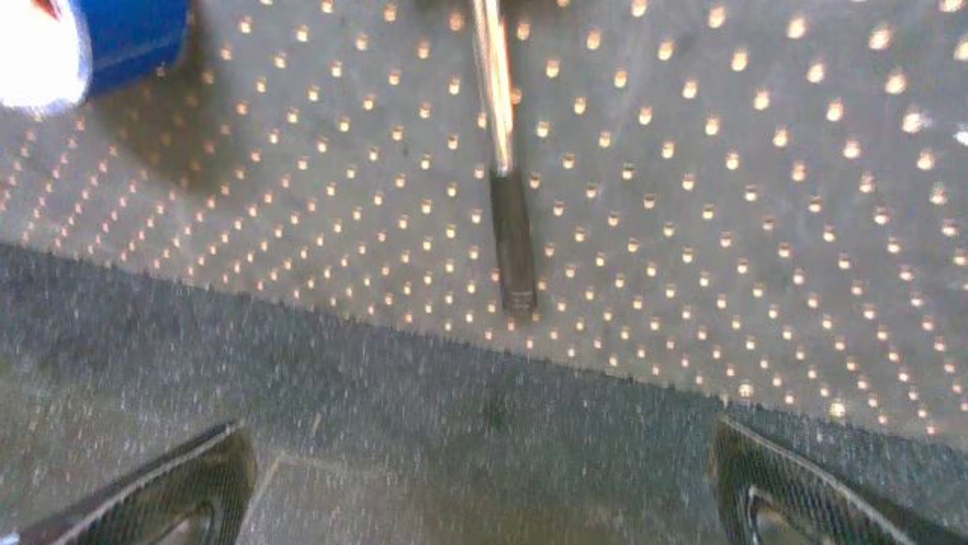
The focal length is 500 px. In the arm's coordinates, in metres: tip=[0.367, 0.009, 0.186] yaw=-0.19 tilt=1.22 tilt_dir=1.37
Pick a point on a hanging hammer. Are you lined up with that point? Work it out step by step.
Hanging hammer: pixel (511, 227)
Where the gripper would land, going straight down: below the picture
Offset right in the picture ≈ 0.013 m
Offset up in the picture ≈ 0.134 m
Picture right, in the arm's axes = (cos(yaw), sin(yaw)) = (cos(-0.19), sin(-0.19)) = (0.982, -0.189)
Picture up, in the arm's axes = (-sin(yaw), cos(yaw)) = (0.189, 0.982)
Move = offset right * picture right + offset up * picture up = 0.013 * (0.982, -0.189) + 0.134 * (0.189, 0.982) = (0.038, 0.129) m
New position = tip + move = (0.367, 0.009) + (0.038, 0.129) = (0.405, 0.138) m
Distance to move = sqrt(0.038^2 + 0.129^2) = 0.134 m
Lined up (within 0.02 m)? 0.134 >= 0.02, so no
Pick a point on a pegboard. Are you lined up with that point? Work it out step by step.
Pegboard: pixel (757, 227)
Where the gripper would land, going straight down: below the picture
Offset right in the picture ≈ 0.119 m
Offset up in the picture ≈ 0.120 m
Picture right, in the arm's axes = (cos(yaw), sin(yaw)) = (cos(-0.19), sin(-0.19)) = (0.982, -0.189)
Picture up, in the arm's axes = (-sin(yaw), cos(yaw)) = (0.189, 0.982)
Move = offset right * picture right + offset up * picture up = 0.119 * (0.982, -0.189) + 0.120 * (0.189, 0.982) = (0.140, 0.095) m
New position = tip + move = (0.367, 0.009) + (0.140, 0.095) = (0.507, 0.104) m
Distance to move = sqrt(0.140^2 + 0.095^2) = 0.169 m
Lined up (within 0.02 m)? 0.169 >= 0.02, so no
